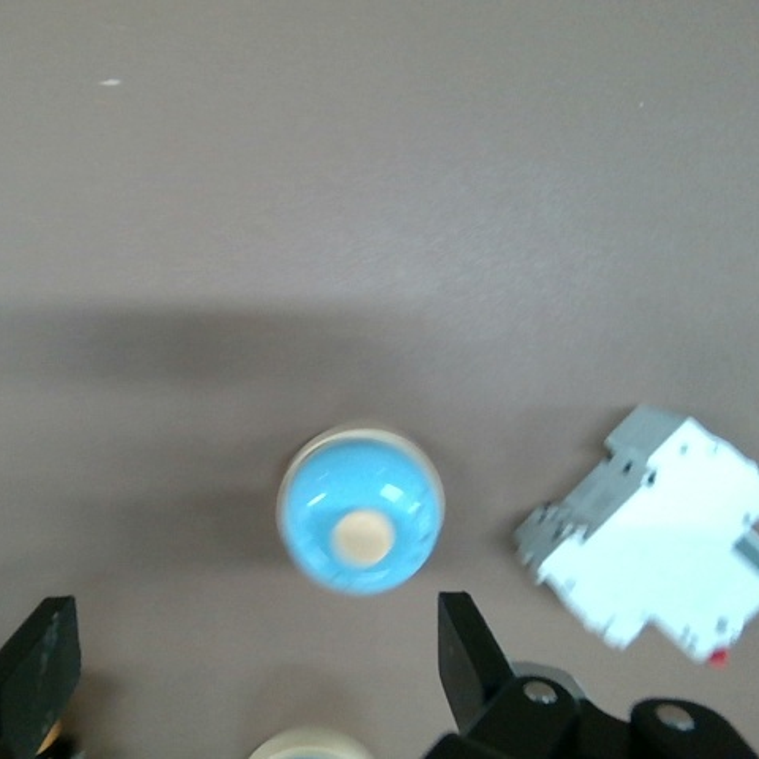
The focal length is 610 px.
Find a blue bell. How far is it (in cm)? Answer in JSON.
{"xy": [358, 511], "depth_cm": 21.4}
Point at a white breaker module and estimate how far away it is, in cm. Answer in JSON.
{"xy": [660, 530], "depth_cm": 21.1}
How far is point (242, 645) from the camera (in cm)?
26.4
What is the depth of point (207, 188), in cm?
24.2
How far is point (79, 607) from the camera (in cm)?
26.7
